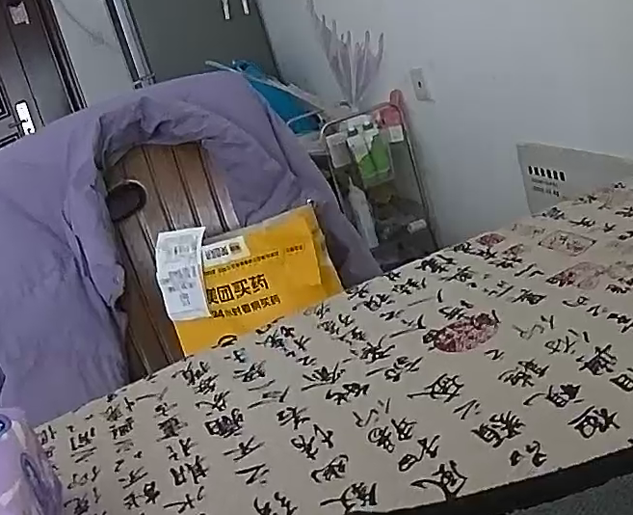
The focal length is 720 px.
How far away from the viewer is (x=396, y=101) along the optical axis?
2.032 meters

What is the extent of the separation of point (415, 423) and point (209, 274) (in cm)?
39.3

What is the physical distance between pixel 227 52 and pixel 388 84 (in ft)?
3.607

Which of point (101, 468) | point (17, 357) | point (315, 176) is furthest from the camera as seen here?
point (315, 176)

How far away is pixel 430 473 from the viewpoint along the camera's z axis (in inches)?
11.71

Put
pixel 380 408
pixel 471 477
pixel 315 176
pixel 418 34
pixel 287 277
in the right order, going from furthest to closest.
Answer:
pixel 418 34 > pixel 315 176 > pixel 287 277 > pixel 380 408 > pixel 471 477

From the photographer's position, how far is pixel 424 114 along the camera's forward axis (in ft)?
6.289

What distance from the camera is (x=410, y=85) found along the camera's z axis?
1918 millimetres

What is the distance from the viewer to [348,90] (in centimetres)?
233.8

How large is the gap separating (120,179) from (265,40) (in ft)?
7.249

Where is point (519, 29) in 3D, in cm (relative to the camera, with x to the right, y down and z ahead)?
(39.9, -47.1, 136.9)

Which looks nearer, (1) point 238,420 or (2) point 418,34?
(1) point 238,420

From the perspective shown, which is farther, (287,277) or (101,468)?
(287,277)

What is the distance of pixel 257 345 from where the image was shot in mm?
487

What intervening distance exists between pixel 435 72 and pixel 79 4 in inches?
126.22

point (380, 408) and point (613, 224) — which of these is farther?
point (613, 224)

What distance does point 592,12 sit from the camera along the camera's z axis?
44.98 inches

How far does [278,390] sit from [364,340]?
6.4 centimetres

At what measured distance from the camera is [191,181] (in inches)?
34.70

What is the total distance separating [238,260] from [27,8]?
416.9cm

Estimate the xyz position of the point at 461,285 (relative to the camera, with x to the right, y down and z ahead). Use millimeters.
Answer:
(97, 18, 475)

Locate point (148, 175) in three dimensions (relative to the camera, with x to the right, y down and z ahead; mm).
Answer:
(-210, -107, 890)

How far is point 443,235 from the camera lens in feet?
6.797
